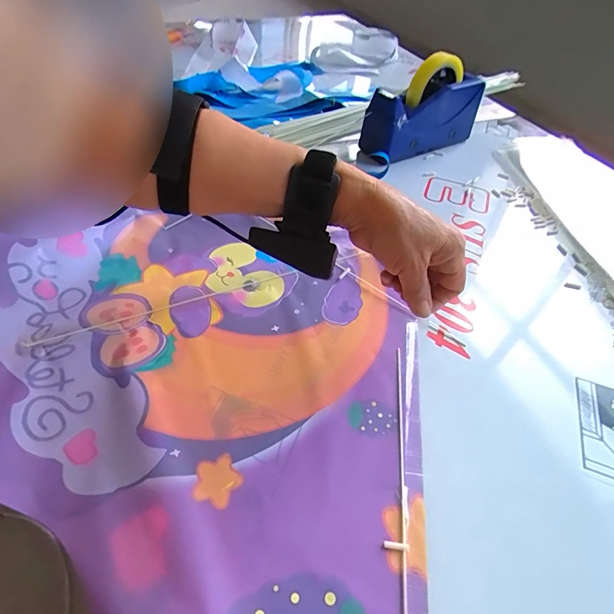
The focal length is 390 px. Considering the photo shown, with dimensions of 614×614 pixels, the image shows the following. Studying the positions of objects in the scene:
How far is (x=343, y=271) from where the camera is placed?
444mm

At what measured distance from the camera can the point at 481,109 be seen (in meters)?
0.848

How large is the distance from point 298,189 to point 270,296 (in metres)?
0.158

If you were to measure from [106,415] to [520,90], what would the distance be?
1.075 meters

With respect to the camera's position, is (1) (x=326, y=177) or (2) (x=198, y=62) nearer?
(1) (x=326, y=177)

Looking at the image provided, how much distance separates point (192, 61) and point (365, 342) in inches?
36.67

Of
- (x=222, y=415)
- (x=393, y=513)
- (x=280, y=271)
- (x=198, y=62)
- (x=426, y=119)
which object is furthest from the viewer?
(x=198, y=62)

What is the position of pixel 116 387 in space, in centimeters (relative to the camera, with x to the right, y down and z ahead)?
(-17.0, 7.2, 34.9)

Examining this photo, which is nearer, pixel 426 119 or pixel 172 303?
pixel 172 303

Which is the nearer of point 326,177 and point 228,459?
point 326,177

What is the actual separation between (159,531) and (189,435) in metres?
0.069

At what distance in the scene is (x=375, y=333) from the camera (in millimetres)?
387

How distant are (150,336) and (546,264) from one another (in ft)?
1.575

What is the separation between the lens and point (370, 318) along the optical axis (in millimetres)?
405

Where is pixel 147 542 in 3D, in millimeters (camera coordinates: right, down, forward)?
(-110, 162, 270)

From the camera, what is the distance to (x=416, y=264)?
28.2 cm

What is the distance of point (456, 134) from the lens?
66.3 centimetres

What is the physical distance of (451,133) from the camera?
0.653m

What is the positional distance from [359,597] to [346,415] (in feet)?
0.413

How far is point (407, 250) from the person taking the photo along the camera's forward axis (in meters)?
0.279

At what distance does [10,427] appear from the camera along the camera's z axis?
0.322m

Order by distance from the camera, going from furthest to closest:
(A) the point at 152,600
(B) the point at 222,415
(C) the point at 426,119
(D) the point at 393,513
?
1. (C) the point at 426,119
2. (B) the point at 222,415
3. (D) the point at 393,513
4. (A) the point at 152,600

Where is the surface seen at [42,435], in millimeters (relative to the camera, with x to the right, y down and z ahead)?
(-221, 107, 326)
